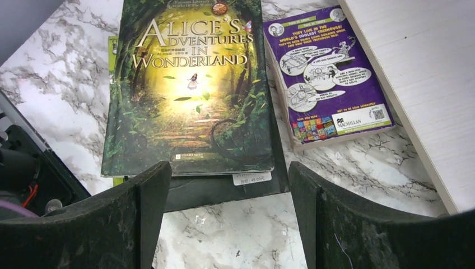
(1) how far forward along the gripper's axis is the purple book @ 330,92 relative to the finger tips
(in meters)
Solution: approximately 0.168 meters
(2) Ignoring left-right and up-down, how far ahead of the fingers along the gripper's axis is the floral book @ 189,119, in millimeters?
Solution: approximately 74 millimeters
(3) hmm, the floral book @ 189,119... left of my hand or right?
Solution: left
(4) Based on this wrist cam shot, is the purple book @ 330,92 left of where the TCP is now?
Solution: no
